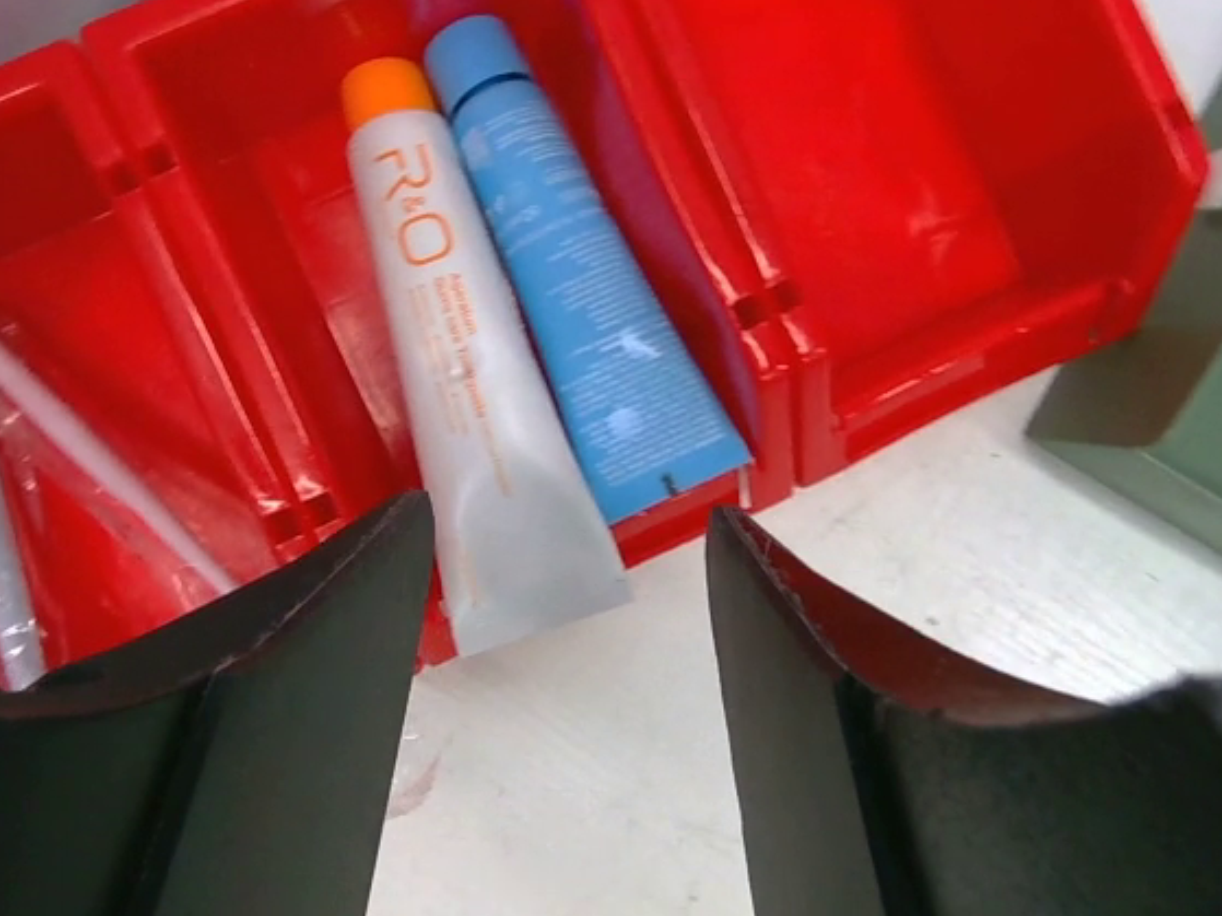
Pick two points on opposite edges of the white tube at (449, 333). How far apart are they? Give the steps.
Real span: about 16.4 cm
Opposite edges: (360, 65), (548, 627)
Span in pixels = sqrt((548 - 360)^2 + (627 - 65)^2) = 593 px
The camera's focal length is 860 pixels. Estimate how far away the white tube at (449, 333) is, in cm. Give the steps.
Distance = focal length * real span / span in pixels = 860 * 16.4 / 593 = 23.8 cm
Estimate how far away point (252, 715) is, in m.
0.076
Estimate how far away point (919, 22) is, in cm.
27.9
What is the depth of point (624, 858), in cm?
28.5
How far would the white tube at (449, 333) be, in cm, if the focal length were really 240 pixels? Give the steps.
Distance = focal length * real span / span in pixels = 240 * 16.4 / 593 = 6.6 cm
